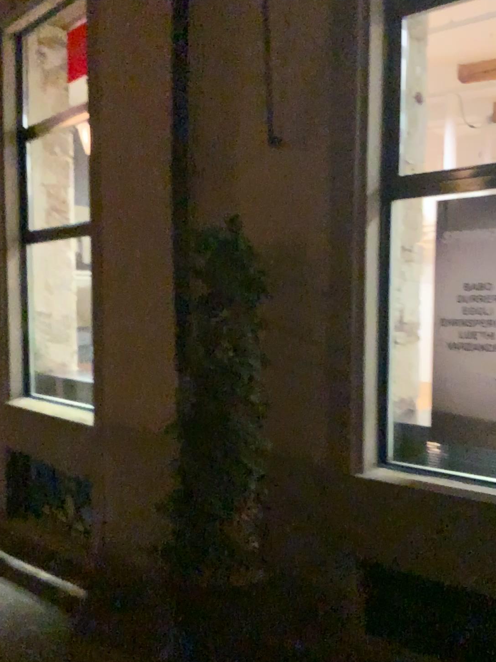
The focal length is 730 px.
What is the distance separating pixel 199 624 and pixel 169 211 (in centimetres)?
224

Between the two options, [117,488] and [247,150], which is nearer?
[247,150]

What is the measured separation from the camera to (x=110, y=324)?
4719 millimetres

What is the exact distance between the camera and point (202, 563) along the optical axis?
3350 millimetres

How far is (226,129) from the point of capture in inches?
157

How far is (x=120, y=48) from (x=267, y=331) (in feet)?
7.11

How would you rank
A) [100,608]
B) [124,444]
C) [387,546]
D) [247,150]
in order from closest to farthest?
1. [387,546]
2. [247,150]
3. [100,608]
4. [124,444]

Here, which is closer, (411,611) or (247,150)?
(411,611)

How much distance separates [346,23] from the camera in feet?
11.4

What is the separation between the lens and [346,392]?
140 inches

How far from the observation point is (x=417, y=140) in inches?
161

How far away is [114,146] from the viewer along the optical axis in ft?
15.3

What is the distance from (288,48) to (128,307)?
1.82m

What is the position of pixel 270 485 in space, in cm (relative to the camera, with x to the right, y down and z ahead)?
(12, 78, 370)

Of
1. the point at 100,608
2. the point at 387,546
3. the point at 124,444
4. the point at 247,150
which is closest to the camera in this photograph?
the point at 387,546

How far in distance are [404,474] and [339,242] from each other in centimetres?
113

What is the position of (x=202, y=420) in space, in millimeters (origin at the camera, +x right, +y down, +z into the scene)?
(-210, 416, 3413)

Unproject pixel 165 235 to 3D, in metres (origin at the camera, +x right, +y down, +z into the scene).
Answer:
(-0.49, -0.56, 4.35)

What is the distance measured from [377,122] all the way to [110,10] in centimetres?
214

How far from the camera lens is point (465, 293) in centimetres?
332

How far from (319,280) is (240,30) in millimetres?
1412

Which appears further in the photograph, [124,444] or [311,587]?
[124,444]

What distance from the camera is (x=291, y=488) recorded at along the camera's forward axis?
3700 mm
